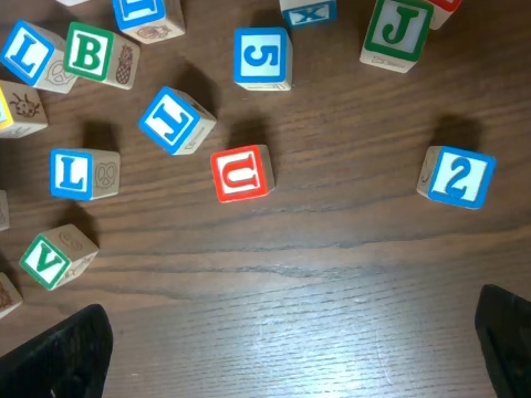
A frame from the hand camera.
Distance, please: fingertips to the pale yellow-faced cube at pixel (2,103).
Approximately 24.2 cm.
